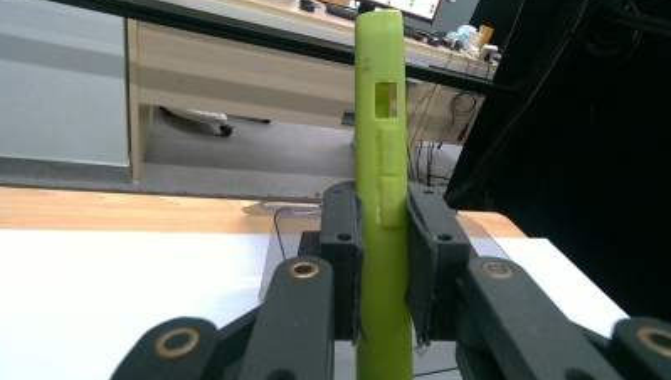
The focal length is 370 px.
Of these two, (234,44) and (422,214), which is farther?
(234,44)

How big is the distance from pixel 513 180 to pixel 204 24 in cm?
133.5

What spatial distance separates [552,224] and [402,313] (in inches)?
63.29

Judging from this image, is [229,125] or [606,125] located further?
[229,125]

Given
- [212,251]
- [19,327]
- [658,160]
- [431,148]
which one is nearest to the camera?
[19,327]

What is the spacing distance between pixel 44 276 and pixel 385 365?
35.2 centimetres

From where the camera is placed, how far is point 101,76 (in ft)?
3.938

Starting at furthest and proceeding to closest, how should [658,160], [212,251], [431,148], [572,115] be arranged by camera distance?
[431,148], [572,115], [658,160], [212,251]

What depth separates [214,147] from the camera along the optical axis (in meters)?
1.848

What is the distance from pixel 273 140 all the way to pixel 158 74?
2.785 feet

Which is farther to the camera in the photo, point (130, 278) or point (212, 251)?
point (212, 251)

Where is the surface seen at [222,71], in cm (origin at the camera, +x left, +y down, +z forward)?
(41.1, -43.3, 133.7)

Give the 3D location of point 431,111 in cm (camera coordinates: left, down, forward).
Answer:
(-43.8, -35.7, 165.6)

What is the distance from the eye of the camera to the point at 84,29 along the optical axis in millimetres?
1114

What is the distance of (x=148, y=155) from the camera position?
5.374 ft

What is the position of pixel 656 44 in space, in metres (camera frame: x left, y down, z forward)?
(-1.013, -0.459, 1.125)

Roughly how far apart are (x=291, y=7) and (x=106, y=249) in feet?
4.016

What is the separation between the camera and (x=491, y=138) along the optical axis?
148.7 cm

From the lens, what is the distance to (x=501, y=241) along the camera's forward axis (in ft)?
1.885

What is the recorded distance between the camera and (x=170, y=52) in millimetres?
1249

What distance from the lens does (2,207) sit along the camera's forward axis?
0.397 meters

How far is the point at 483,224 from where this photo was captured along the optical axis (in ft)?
2.117

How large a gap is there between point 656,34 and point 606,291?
834mm
